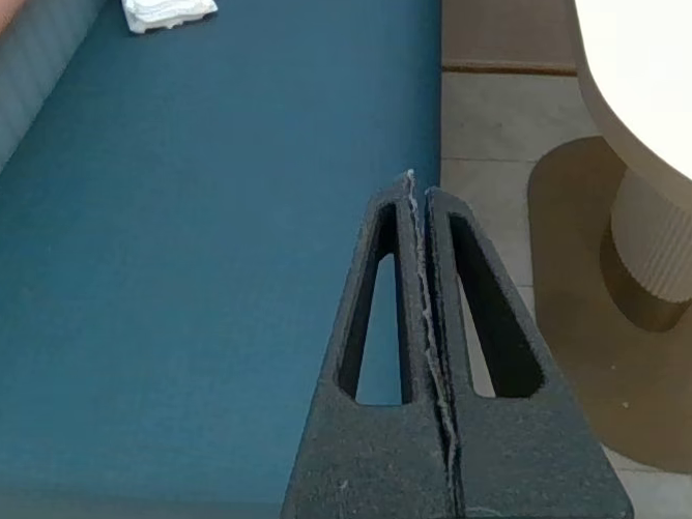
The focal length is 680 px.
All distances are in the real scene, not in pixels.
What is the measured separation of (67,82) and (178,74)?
0.503ft

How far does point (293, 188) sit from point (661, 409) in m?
0.724

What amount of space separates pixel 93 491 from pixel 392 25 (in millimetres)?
721

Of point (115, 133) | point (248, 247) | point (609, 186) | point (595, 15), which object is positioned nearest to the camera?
point (595, 15)

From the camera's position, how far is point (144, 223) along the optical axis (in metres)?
0.744

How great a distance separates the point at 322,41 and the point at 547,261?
0.612m

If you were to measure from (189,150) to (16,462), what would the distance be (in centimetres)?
39.2

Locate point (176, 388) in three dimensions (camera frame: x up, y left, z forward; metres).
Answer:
(-0.116, 0.154, 0.618)

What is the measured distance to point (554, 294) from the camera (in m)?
1.228

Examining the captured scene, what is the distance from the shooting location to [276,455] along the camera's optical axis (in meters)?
0.576

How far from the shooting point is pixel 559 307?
121.2cm

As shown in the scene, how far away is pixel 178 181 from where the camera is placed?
0.781 metres

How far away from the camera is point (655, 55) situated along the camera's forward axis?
1.351ft

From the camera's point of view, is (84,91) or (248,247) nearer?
(248,247)

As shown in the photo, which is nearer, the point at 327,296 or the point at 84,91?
the point at 327,296

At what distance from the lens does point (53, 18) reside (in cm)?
90.5

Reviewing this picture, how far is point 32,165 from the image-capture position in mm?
813

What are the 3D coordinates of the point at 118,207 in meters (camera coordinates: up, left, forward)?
(0.060, 0.257, 0.760)

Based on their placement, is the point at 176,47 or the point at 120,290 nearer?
the point at 120,290

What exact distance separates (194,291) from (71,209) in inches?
7.76

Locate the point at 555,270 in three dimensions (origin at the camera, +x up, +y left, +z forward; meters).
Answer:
(-0.018, -0.390, 1.260)

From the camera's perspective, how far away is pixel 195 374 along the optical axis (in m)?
0.626

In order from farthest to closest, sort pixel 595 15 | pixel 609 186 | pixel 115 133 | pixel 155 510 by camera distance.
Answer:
pixel 609 186, pixel 115 133, pixel 155 510, pixel 595 15
